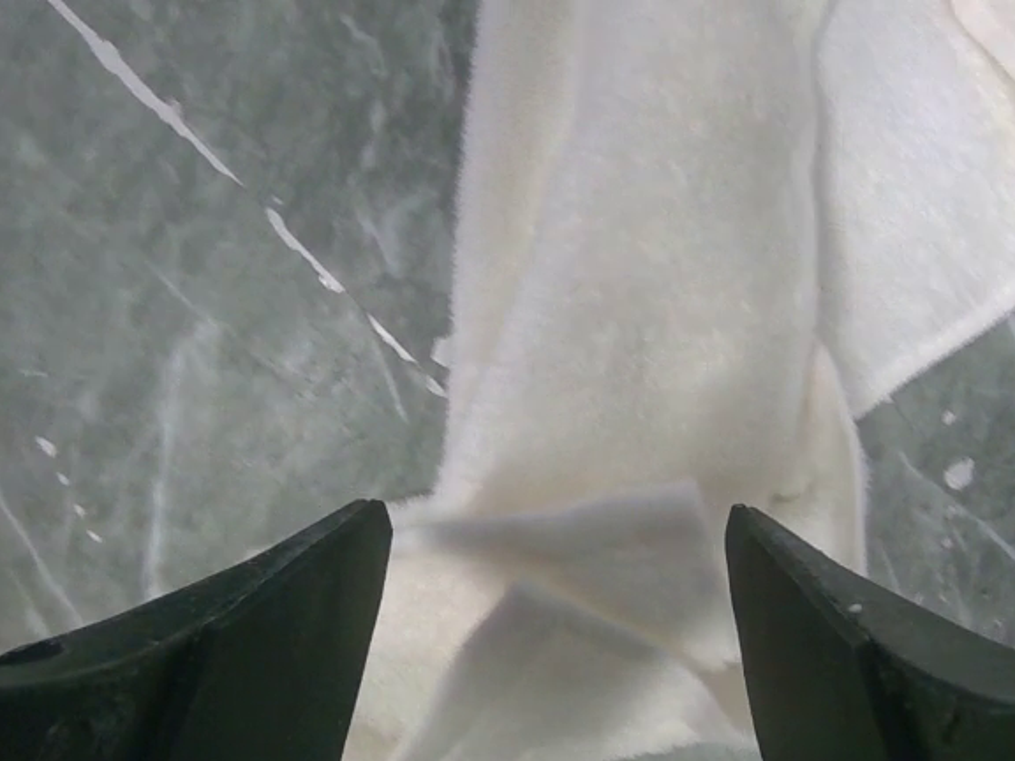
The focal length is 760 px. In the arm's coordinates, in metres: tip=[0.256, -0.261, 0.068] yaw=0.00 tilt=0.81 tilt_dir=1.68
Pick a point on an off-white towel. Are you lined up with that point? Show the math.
Off-white towel: at (726, 148)
Where the gripper would land if it went straight down: (569, 500)
Error right in the picture ≈ 0.034 m
Error up in the picture ≈ 0.076 m
Picture right, in the arm's axes = (cos(yaw), sin(yaw)) = (cos(0.00), sin(0.00)) = (1.000, 0.000)
Picture up, in the arm's axes = (-sin(yaw), cos(yaw)) = (0.000, 1.000)
Move = error right × picture right + error up × picture up = 0.034 × (1.000, 0.000) + 0.076 × (0.000, 1.000) = (0.034, 0.076) m
Target = tip + move = (0.256, -0.261) + (0.034, 0.076) = (0.290, -0.185) m
Length of the move = √(0.034² + 0.076²) = 0.083 m
Lined up (within 0.02 m)? 0.083 ≥ 0.02, so no
